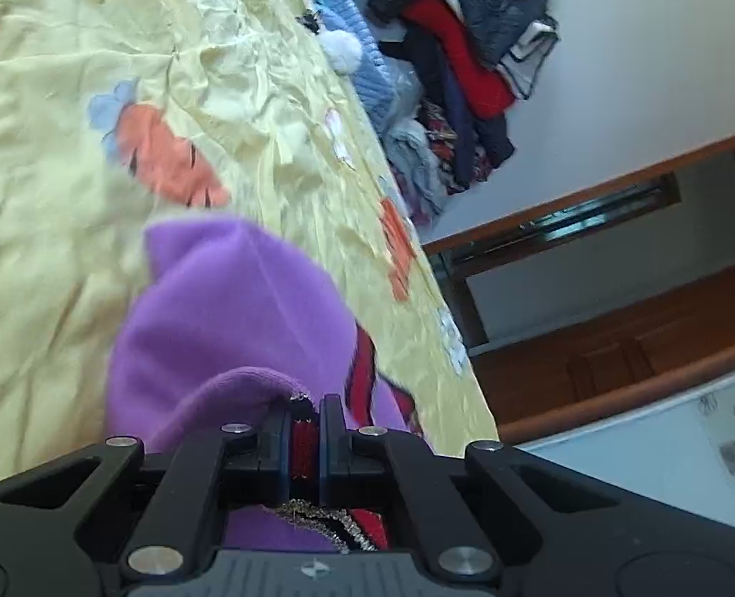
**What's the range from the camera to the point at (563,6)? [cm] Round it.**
197 centimetres

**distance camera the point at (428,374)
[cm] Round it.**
57 centimetres

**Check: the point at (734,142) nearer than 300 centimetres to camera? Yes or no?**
Yes

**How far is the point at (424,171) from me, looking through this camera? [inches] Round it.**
79 inches

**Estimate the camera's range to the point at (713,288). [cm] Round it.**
251 centimetres

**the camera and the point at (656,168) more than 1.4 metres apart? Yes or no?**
Yes

